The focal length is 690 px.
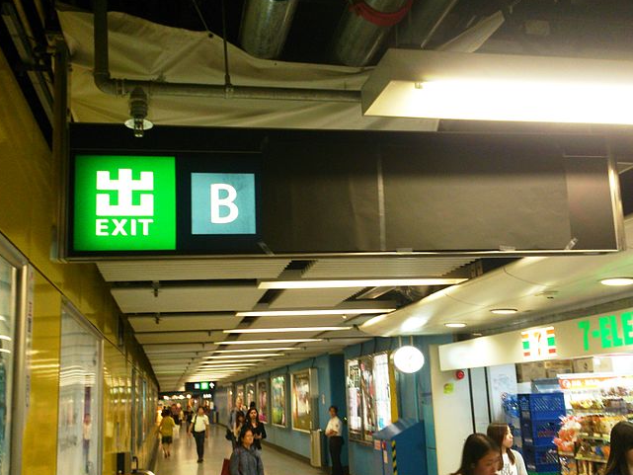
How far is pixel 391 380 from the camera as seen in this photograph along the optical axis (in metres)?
9.84

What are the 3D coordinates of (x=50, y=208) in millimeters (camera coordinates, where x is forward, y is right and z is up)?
(2920, -1111, 120)

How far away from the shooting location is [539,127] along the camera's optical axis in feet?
9.82

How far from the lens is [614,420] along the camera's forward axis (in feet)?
20.1

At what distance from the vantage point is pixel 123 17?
2.43 meters

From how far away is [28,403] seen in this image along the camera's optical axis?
237cm

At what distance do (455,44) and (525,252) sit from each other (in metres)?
0.86

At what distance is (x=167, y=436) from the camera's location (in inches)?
830

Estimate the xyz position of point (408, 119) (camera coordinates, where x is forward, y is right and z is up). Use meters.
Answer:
(2.79, 0.37, 0.48)

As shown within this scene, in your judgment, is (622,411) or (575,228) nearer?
(575,228)

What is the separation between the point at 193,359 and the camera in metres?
15.3

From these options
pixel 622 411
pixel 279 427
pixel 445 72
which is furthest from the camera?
pixel 279 427

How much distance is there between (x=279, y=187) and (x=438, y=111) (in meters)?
0.63

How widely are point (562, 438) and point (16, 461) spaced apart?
584 centimetres

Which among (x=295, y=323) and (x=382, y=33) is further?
(x=295, y=323)

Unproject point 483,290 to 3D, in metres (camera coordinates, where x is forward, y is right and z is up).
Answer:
(5.09, 1.24, -0.39)

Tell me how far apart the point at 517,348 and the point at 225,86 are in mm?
5059

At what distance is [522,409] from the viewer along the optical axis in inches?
309

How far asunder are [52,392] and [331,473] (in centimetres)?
1071

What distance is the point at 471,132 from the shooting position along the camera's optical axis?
250 centimetres

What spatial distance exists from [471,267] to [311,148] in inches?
118

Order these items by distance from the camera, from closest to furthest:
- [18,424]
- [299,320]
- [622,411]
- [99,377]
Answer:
[18,424] < [99,377] < [622,411] < [299,320]

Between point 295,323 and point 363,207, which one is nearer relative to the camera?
point 363,207
